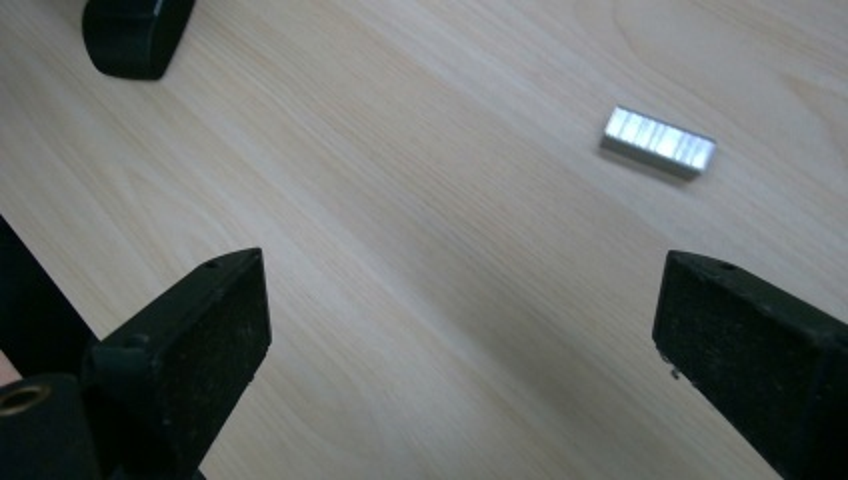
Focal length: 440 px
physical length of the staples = 0.034 metres
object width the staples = 0.014 metres
